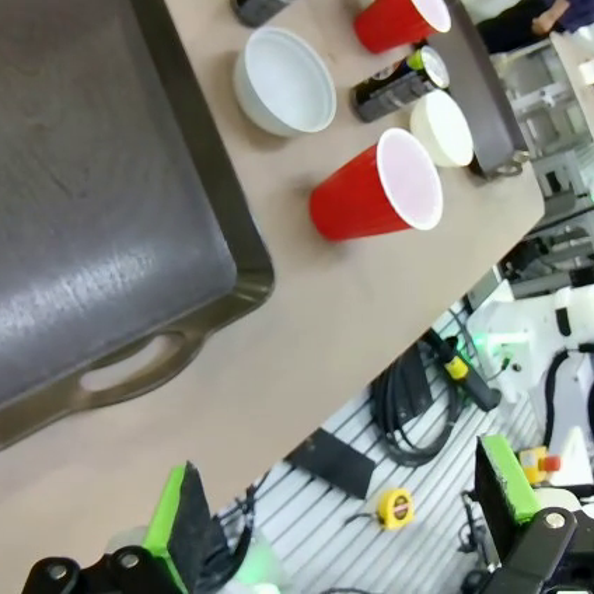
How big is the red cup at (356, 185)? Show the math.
Real size ≈ 12.4 cm
Edge pixels: (313, 190), (437, 176)
Size in the image = √((437 - 313)² + (190 - 176)²) = 125 px
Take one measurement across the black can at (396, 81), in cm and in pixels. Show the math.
Real size ≈ 4.6 cm
Edge pixels: (389, 67), (407, 103)
Size in the image = √((407 - 389)² + (103 - 67)²) = 40 px
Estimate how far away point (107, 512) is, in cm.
29.2
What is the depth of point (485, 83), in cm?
97.1
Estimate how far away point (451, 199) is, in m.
0.730
